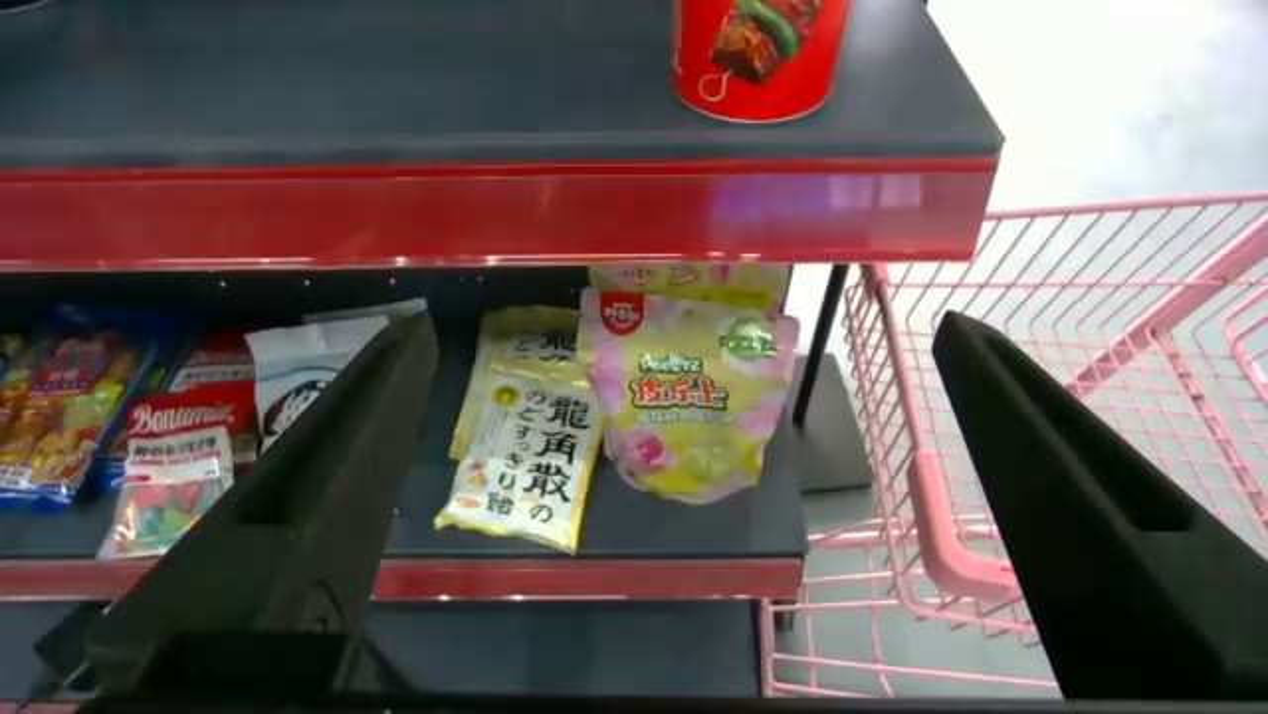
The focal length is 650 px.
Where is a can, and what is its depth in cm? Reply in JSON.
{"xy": [755, 46], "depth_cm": 23.1}
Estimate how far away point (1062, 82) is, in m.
2.06
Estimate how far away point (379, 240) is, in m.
0.26
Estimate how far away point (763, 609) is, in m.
0.92
